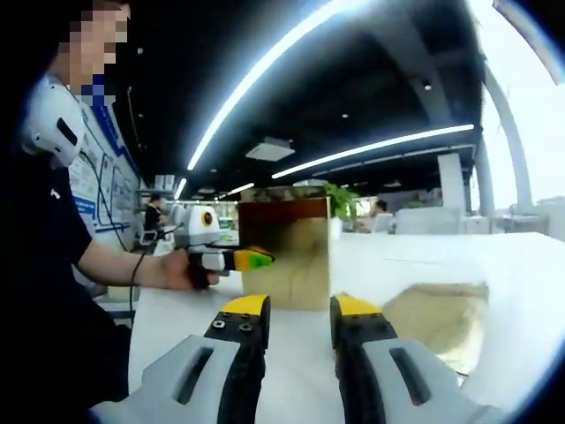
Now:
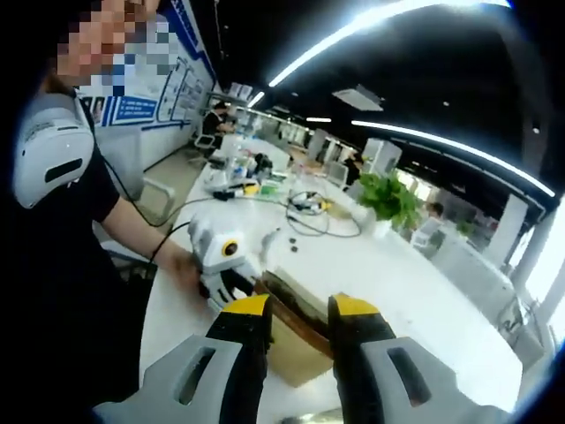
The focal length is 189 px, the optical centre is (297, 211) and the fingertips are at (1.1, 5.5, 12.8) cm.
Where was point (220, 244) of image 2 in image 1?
[199, 213]
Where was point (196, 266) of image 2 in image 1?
[182, 247]
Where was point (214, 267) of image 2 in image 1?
[199, 237]
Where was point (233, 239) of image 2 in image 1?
[207, 210]
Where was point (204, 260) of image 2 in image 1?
[189, 228]
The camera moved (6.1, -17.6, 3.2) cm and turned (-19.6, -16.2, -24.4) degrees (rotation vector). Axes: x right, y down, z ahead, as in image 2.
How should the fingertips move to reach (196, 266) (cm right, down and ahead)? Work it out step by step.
Match in image 1: (182, 247)
Lens distortion: too large to triangulate
Depth ≈ 25.1 cm
Right of the camera ≈ -15.6 cm
Down from the camera ≈ 8.4 cm
From the fingertips = (right, down, depth) − fingertips = (-15.6, 8.4, 25.1) − (1.1, 5.5, 12.8) = (-16.7, 2.9, 12.3) cm
Would the fingertips close on that exact spot? no
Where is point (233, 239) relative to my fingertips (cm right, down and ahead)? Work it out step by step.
Match in image 1: (207, 210)
Lens distortion: small
Without the rotation = (207, 210) rotated by (19.6, 16.2, 24.4) degrees = (282, 120)
Disparity in y = 120 − 239 = -119 px
Pixels from centre = 120 − 211 = -91 px
Depth = (focal length × move down − pixels from centre × move ahead) / disparity = (189 × (-17.6) − (-91) × 3.2) / (-119) = (-3326.4 − (-291.2)) / (-119) = -3035.2 / (-119) = 25.5 cm
Right of the camera ≈ -9.1 cm
Down from the camera ≈ 4.0 cm
From the fingertips = (right, down, depth) − fingertips = (-9.1, 4.0, 25.5) − (1.1, 5.5, 12.8) = (-10.2, -1.5, 12.7) cm
Would the fingertips close on that exact spot? no
